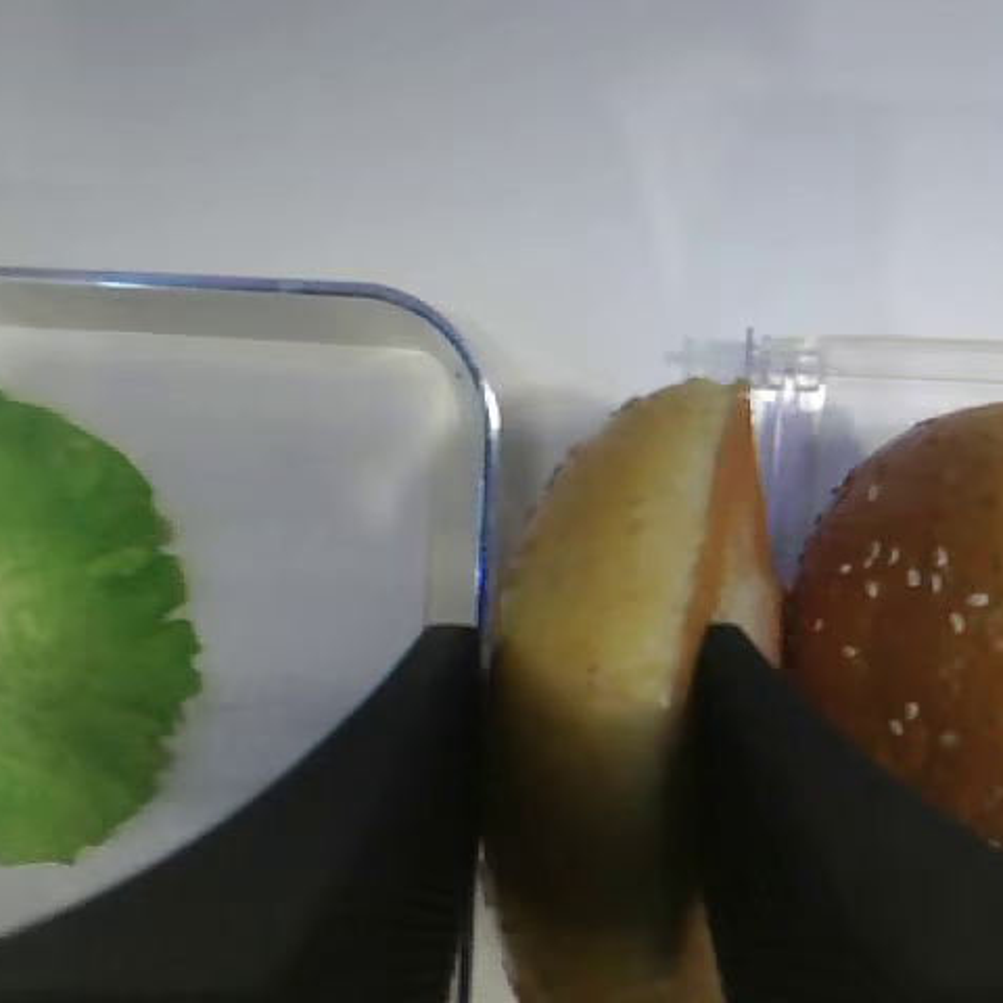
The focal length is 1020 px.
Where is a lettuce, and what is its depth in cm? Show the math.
Position in the image: (55, 638)
Opposite edges: (59, 416), (59, 861)
Span in pixels = 861 - 416 = 445 px
Physical span ≈ 10.7 cm
Depth = focal length × physical span / span in pixels = 1020 × 10.7 / 445 = 24.5 cm
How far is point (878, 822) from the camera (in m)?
0.076
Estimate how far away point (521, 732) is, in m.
0.104
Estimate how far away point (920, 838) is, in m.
0.073
